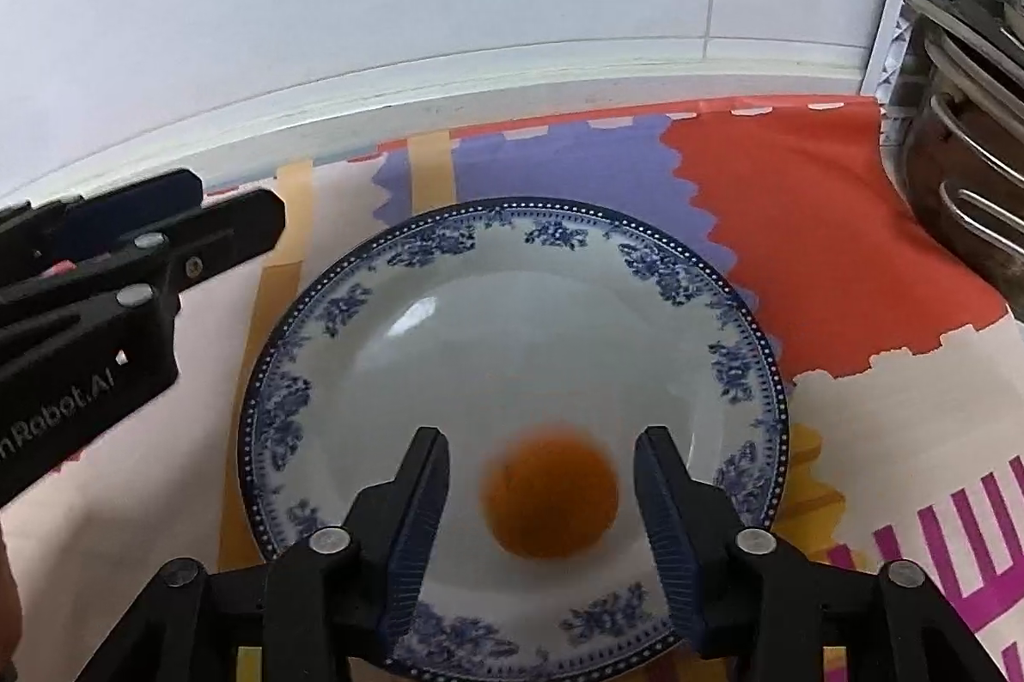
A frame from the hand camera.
Query: Which would the camera see as farther away: the blue-patterned white plate or the orange?
(A) the orange
(B) the blue-patterned white plate
Result: (B) the blue-patterned white plate
Query: I'm curious how wide the orange is.
(A) 50 mm
(B) 27 mm
Result: (A) 50 mm
Query: Can you measure the blue-patterned white plate at (x=515, y=224) to the orange at (x=547, y=496)?
(A) 134 mm
(B) 280 mm
Result: (A) 134 mm
Query: camera to the ledge distance pls
(A) 294 mm
(B) 673 mm
(C) 445 mm
Result: (A) 294 mm
